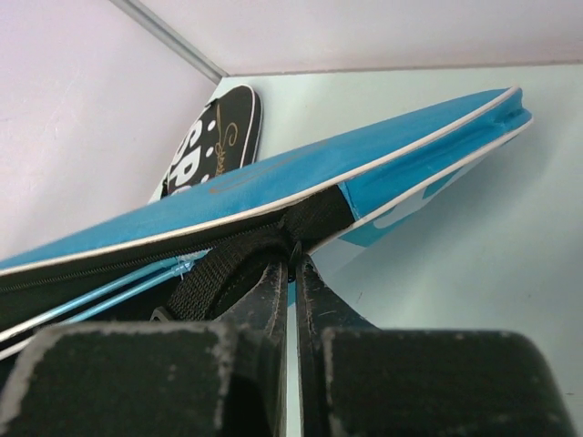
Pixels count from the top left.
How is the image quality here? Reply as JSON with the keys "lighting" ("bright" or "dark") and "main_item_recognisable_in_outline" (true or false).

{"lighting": "bright", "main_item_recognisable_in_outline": true}

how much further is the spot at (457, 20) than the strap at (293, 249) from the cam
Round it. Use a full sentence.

The depth of the spot at (457, 20) exceeds that of the strap at (293, 249) by 6 inches.

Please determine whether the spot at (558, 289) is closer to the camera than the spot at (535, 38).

Yes.

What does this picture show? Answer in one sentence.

A dark two-fingered gripper is at a black fabric strip on a blue, bag-like item with pale edging, above a pale surface.

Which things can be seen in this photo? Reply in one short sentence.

There is a blue bag-like item with black fabric, a black item with white lettering, a dark gripper and a pale surface.

